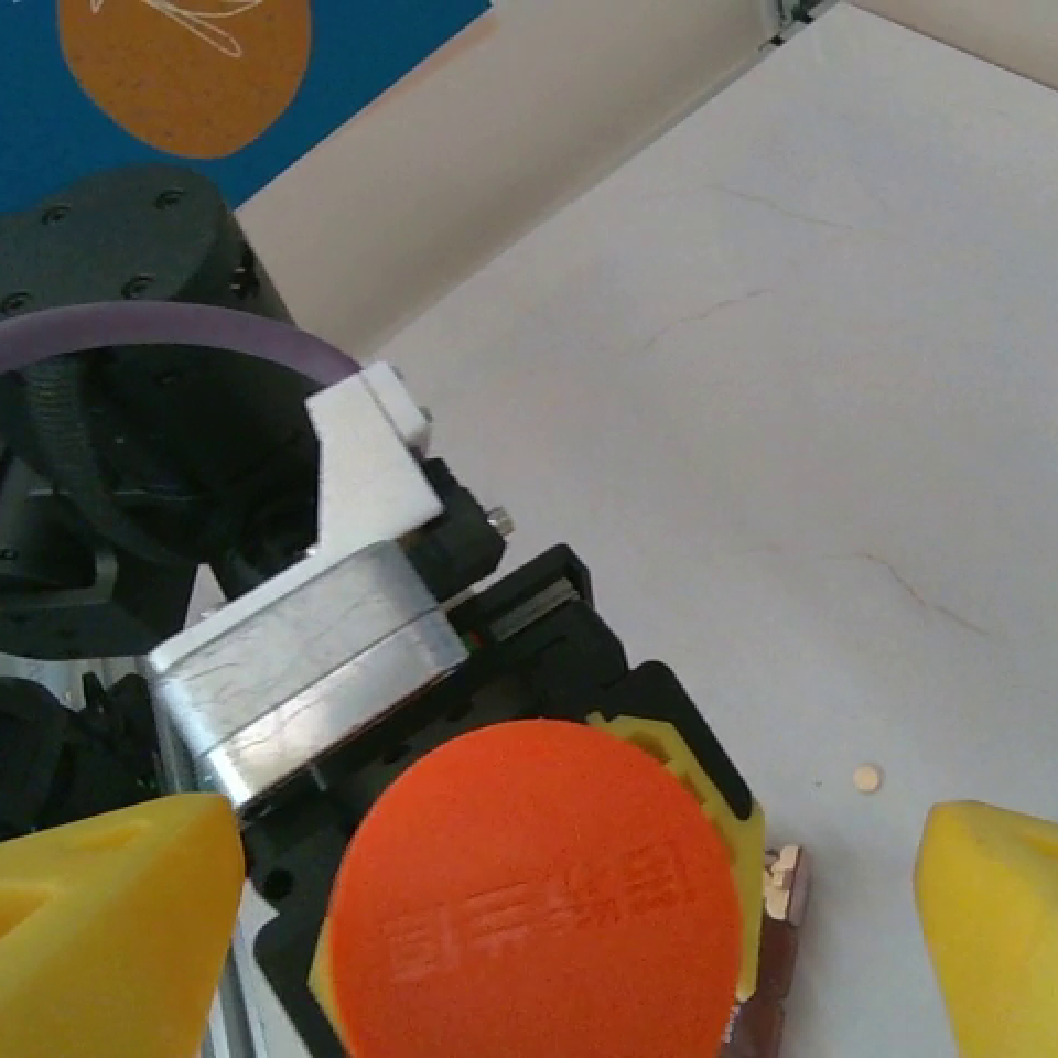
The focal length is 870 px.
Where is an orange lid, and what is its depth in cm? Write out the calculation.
Position in the image: (534, 902)
Endpoints: (336, 889), (732, 889)
Apparent size = 732 − 336 = 396 px
Physical size ≈ 4.6 cm
Distance = focal length × physical size / apparent size = 870 × 4.6 / 396 = 10.1 cm
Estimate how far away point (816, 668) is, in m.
0.431
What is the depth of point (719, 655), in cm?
45.5
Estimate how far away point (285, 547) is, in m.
0.216
